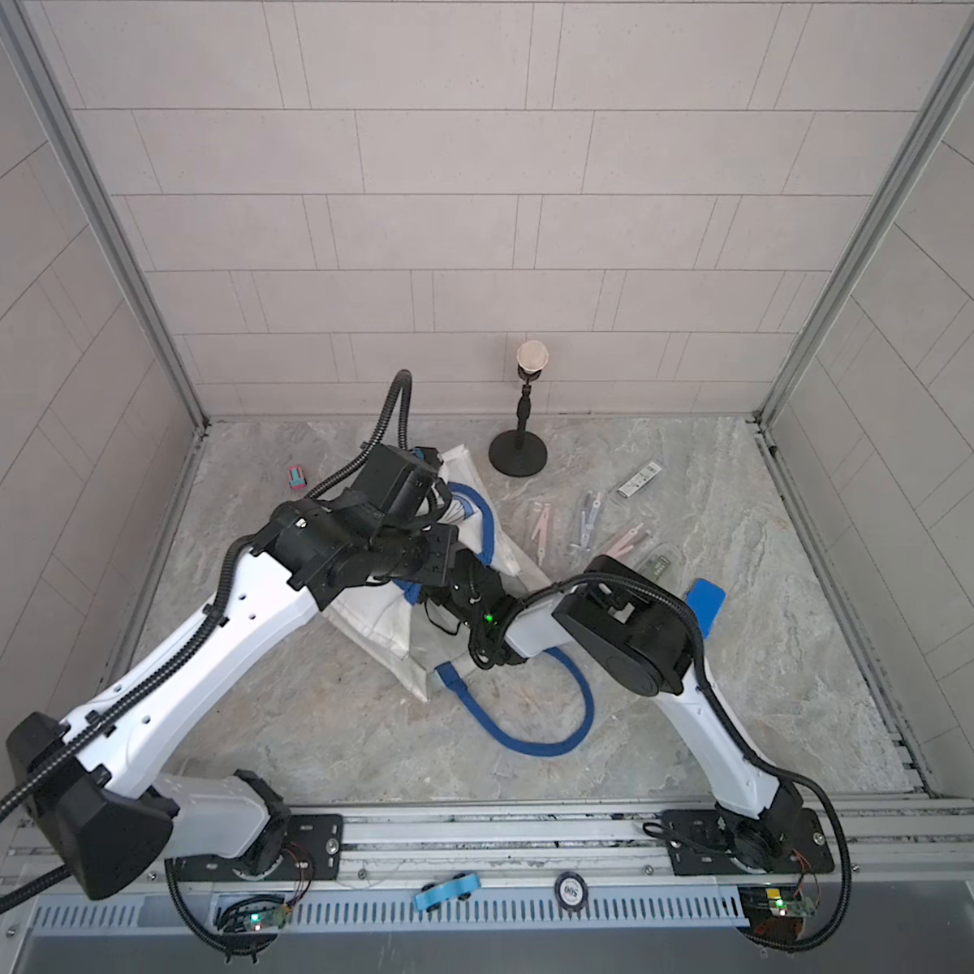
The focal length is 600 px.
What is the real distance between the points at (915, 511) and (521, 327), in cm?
68.1
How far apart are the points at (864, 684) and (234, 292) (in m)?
1.18
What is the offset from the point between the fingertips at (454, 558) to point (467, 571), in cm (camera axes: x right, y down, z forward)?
1.7, 2.5, 5.3
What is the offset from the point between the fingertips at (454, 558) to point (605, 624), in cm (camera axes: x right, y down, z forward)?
15.1, 4.7, -12.9
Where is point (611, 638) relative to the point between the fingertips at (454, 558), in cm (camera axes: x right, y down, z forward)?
15.5, 5.8, -13.9
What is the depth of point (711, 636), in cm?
92.2
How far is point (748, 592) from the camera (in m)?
0.97
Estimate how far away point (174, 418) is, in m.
1.16
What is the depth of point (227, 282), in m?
1.02
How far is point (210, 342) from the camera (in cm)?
112.7
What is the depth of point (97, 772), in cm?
38.2
